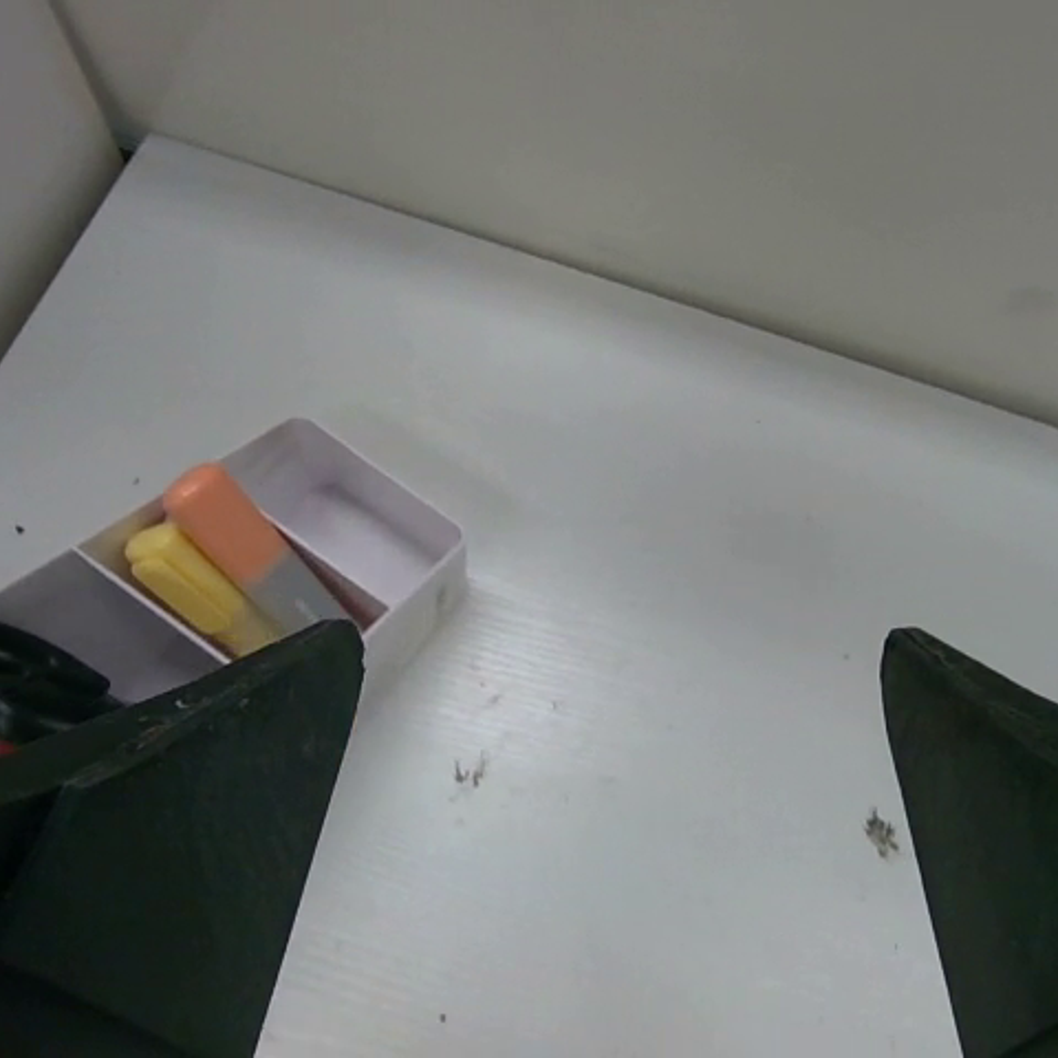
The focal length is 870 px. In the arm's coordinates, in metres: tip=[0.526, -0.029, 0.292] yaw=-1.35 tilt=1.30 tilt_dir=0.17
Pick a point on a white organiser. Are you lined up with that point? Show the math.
White organiser: at (375, 541)
Spot straight below the gripper: (519, 810)
Gap right in the image ≈ -0.079 m
Gap up in the image ≈ 0.124 m
Image right, in the arm's axes = (cos(yaw), sin(yaw)) = (cos(-1.35), sin(-1.35)) = (0.219, -0.976)
Image up, in the arm's axes = (-sin(yaw), cos(yaw)) = (0.976, 0.219)
Move = gap right × image right + gap up × image up = -0.079 × (0.219, -0.976) + 0.124 × (0.976, 0.219) = (0.104, 0.104) m
Target = tip + move = (0.526, -0.029) + (0.104, 0.104) = (0.630, 0.075) m
Distance to move = √(0.104² + 0.104²) = 0.147 m
Lined up (within 0.02 m)? 0.147 ≥ 0.02, so no
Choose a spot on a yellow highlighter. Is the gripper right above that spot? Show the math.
Yellow highlighter: at (175, 571)
Spot straight below the gripper: (519, 810)
Gap right in the image ≈ -0.135 m
Gap up in the image ≈ 0.068 m
Image right, in the arm's axes = (cos(yaw), sin(yaw)) = (cos(-1.35), sin(-1.35)) = (0.219, -0.976)
Image up, in the arm's axes = (-sin(yaw), cos(yaw)) = (0.976, 0.219)
Move = gap right × image right + gap up × image up = -0.135 × (0.219, -0.976) + 0.068 × (0.976, 0.219) = (0.037, 0.147) m
Target = tip + move = (0.526, -0.029) + (0.037, 0.147) = (0.563, 0.118) m
Distance to move = √(0.037² + 0.147²) = 0.152 m
Lined up (within 0.02 m)? 0.152 ≥ 0.02, so no
